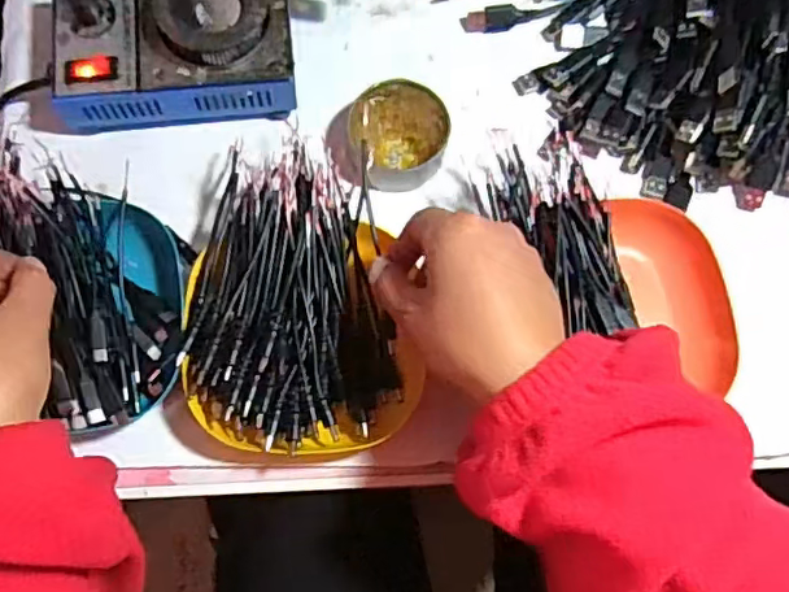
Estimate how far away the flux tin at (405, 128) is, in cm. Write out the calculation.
Opposite edges: (398, 79), (398, 191)
Physical span ≈ 7.2 cm
Span in the image = 191 − 79 = 112 px
Focal length ≈ 720 px
Depth = focal length × physical span ÷ span in the image = 720 × 7.2 ÷ 112 = 46.3 cm
